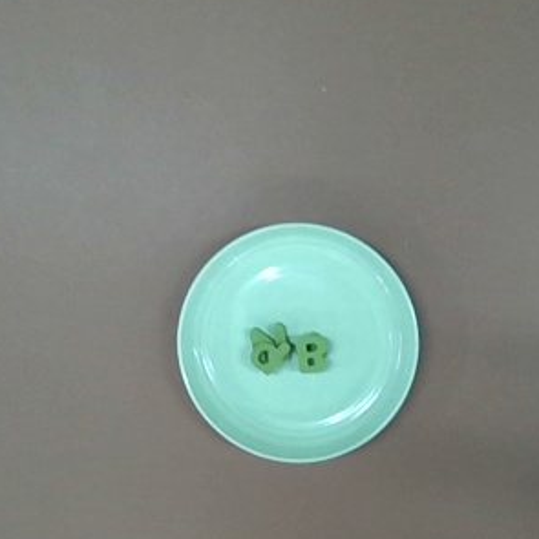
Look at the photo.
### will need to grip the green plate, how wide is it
Somewhere near 19.9 cm.

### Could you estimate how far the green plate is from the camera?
About 59.8 cm from the camera.

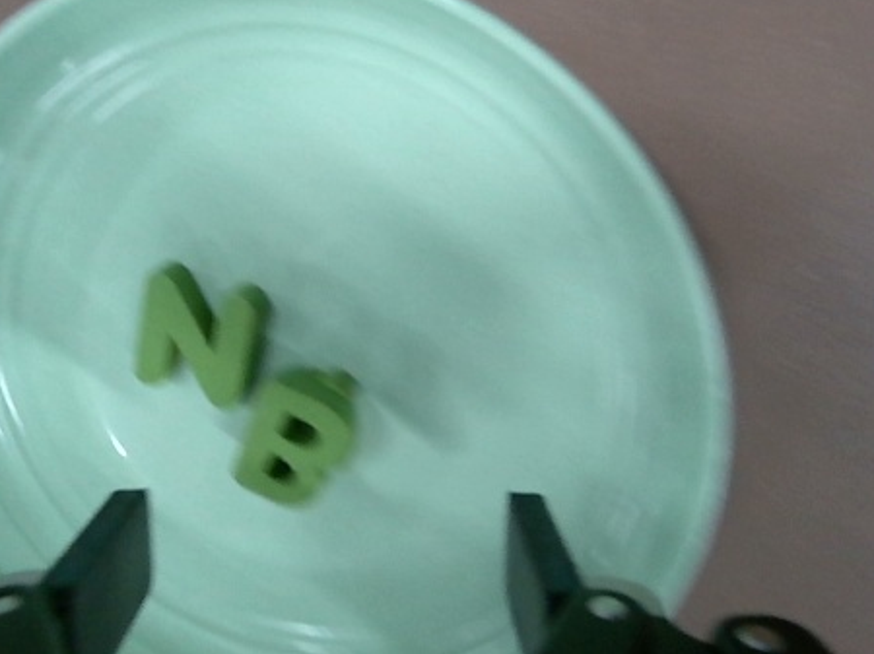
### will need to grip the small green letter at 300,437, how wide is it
Somewhere near 2.3 cm.

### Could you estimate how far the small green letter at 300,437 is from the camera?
About 17.9 cm from the camera.

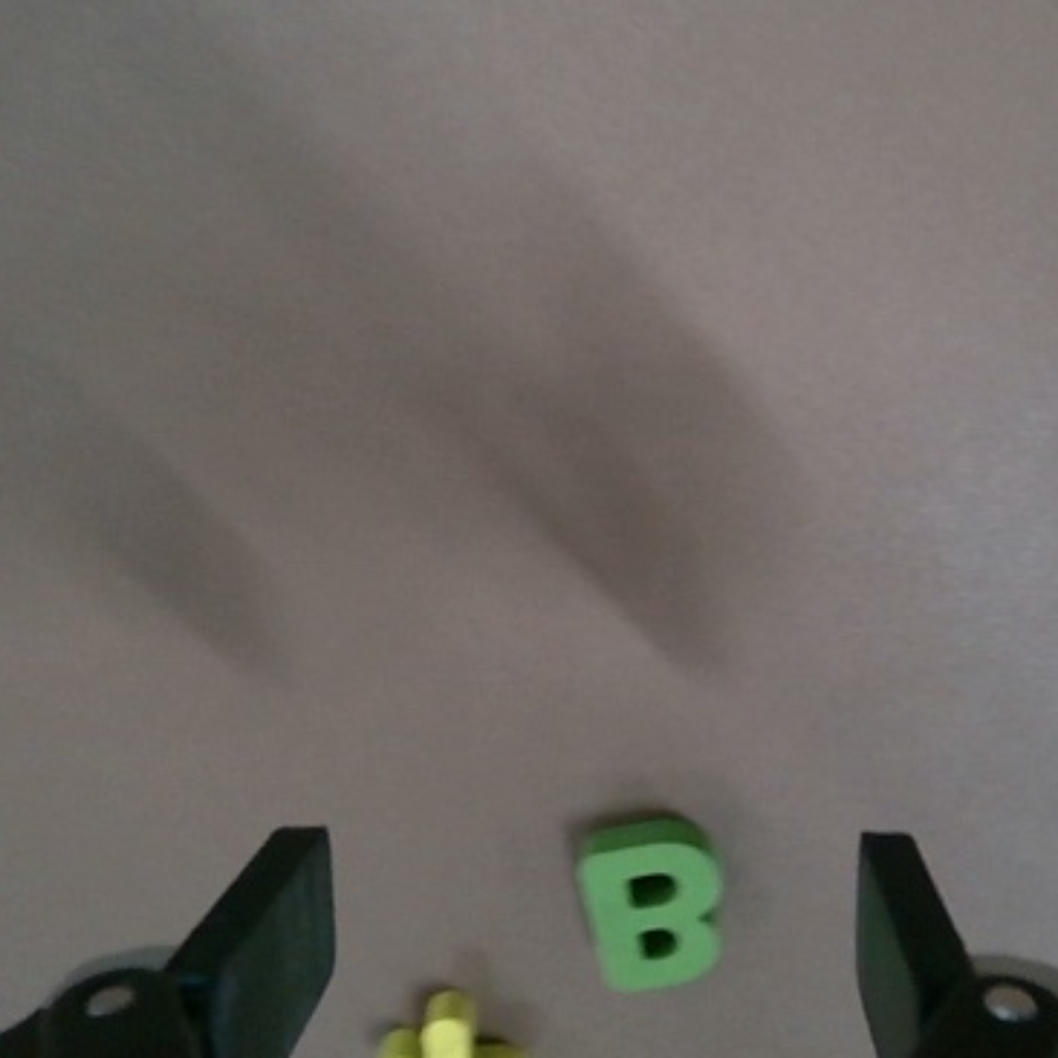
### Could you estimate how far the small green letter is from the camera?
About 21.2 cm from the camera.

